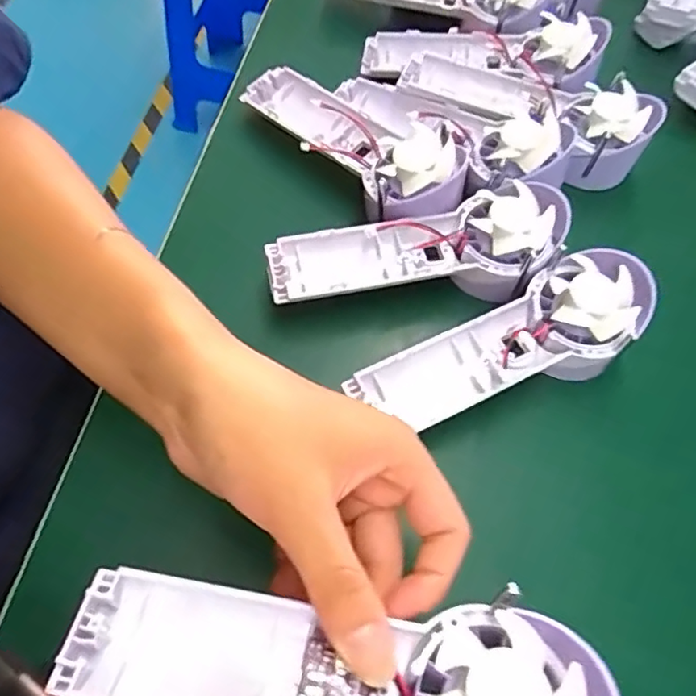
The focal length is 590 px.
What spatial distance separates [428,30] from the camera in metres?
0.458

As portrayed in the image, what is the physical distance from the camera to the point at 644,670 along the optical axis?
0.487m

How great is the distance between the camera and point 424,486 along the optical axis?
0.754 ft

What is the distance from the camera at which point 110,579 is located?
21.5 cm

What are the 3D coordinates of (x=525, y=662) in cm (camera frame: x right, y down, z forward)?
(5.7, 10.1, 19.0)

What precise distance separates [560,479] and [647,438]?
9.0 cm

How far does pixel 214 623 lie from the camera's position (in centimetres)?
21.2

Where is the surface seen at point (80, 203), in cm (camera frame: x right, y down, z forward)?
(-13.2, -7.1, 29.1)

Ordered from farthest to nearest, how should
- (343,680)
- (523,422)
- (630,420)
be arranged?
1. (523,422)
2. (630,420)
3. (343,680)

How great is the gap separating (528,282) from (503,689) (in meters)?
0.219

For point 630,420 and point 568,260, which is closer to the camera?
point 568,260

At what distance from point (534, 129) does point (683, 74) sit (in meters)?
0.160

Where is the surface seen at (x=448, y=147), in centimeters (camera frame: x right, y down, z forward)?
(6.3, -12.4, 36.7)

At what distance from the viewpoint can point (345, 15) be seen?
1.028 meters

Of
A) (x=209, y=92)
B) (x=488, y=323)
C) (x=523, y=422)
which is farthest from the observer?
(x=209, y=92)

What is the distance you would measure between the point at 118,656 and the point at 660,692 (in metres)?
0.459

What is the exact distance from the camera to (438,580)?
22.4 centimetres

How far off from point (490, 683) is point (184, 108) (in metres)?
1.463

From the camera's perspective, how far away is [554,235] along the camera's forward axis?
36.8 centimetres

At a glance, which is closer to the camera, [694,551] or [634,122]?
[634,122]

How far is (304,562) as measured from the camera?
198mm

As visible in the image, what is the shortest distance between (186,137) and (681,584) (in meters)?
1.365

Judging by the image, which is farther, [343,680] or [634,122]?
[634,122]
